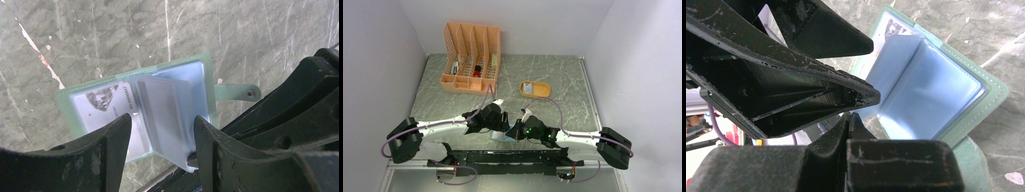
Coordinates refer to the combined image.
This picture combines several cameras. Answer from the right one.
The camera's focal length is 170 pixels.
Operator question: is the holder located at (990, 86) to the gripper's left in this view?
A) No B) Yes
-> A
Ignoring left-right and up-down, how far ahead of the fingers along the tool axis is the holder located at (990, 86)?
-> 7 millimeters
